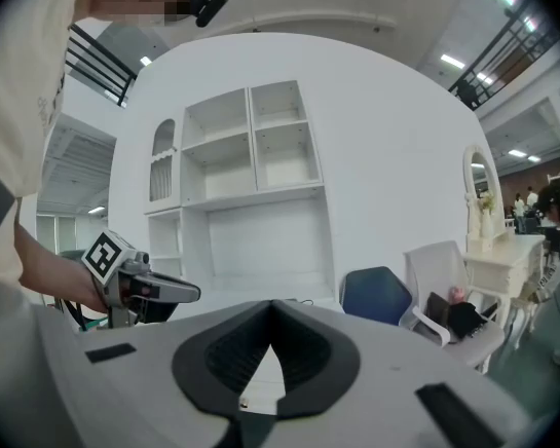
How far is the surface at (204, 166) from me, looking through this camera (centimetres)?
95.8 centimetres.
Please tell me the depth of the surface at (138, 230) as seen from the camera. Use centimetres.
102.3 centimetres.
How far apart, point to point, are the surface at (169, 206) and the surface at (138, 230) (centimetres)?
70.9 centimetres.
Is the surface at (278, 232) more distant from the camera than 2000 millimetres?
No.
